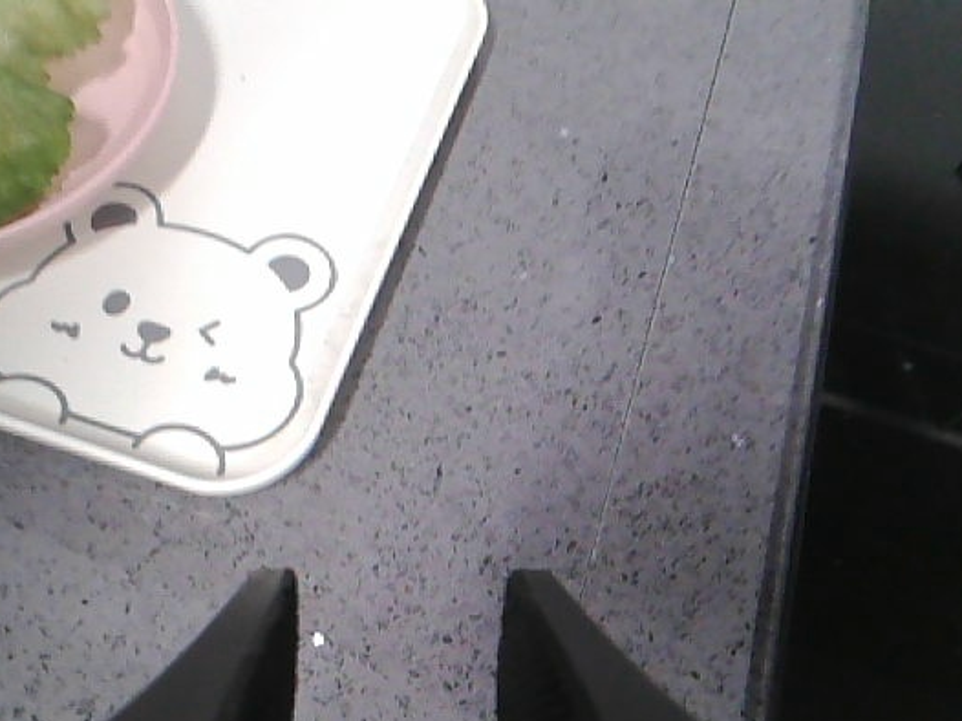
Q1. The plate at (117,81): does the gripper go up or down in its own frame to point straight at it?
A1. up

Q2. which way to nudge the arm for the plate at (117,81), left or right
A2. left

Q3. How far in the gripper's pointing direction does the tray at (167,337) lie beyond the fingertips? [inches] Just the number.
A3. 8.0

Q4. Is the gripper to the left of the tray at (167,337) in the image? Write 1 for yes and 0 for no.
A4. 0

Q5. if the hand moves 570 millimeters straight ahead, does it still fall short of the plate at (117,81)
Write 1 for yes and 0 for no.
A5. 0

